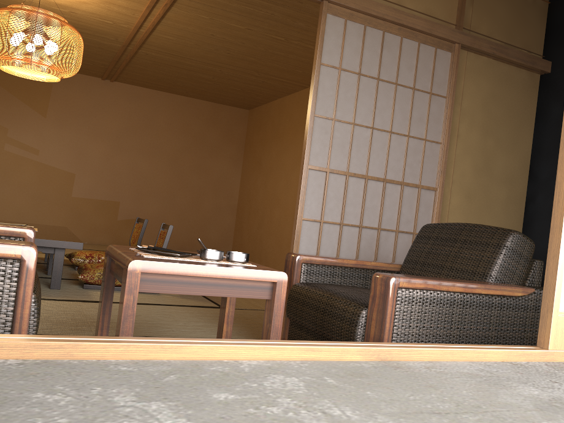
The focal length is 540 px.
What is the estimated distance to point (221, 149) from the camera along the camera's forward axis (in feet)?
29.6

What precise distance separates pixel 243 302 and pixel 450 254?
2165 mm

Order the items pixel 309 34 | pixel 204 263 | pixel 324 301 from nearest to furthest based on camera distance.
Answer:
pixel 204 263
pixel 324 301
pixel 309 34

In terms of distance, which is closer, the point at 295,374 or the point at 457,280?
the point at 295,374

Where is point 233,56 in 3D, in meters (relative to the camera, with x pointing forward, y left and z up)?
(6.24, 0.55, 1.78)

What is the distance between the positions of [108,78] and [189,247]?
2.89m

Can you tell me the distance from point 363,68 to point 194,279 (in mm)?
2990

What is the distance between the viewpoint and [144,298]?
13.0 ft

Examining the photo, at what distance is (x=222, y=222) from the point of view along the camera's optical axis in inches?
358

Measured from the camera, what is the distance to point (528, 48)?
381 centimetres

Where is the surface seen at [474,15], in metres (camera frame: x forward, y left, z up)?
(3.59, -1.27, 1.29)

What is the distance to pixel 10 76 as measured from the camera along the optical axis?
25.3 ft

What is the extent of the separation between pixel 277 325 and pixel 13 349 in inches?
40.4

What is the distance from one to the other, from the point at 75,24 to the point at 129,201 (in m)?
3.20

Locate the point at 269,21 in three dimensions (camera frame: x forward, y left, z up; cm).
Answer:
(504, 12, 175)

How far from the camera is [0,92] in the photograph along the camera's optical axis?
25.1 feet

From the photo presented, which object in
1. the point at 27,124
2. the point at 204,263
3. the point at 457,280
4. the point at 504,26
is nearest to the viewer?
the point at 204,263

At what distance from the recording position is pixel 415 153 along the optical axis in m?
4.64

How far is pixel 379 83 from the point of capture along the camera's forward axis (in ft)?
14.3

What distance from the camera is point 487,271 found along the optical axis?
7.55 feet

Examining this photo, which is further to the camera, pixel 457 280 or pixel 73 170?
pixel 73 170

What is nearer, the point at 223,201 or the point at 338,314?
the point at 338,314

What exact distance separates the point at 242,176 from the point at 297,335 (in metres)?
6.79
